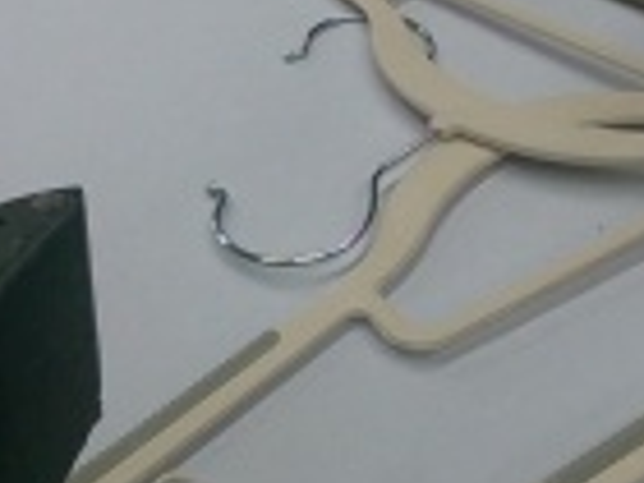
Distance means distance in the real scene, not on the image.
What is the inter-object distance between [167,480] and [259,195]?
100mm

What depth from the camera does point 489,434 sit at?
0.238 metres

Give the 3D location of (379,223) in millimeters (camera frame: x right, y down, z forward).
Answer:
(17, -6, 290)

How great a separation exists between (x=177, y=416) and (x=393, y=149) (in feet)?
0.384

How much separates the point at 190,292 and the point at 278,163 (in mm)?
59

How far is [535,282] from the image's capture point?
27.1cm

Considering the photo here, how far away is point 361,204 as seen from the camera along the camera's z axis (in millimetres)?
299

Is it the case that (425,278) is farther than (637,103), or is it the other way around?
(637,103)

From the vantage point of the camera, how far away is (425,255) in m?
0.283

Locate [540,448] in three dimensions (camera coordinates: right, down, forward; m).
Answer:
(0.051, 0.048, 0.235)

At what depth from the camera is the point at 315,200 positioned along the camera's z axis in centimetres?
30.1

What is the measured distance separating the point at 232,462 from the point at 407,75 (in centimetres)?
15.7

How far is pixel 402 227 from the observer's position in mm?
288

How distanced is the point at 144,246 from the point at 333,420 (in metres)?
0.082

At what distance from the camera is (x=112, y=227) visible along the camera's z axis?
0.972 ft

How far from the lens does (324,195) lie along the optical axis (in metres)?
0.303

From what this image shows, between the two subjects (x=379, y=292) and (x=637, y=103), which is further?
(x=637, y=103)

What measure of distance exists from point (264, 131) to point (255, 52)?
0.152 feet

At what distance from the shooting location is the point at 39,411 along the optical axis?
3.43 inches

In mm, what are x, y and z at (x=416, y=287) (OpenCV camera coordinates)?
(26, 12, 275)
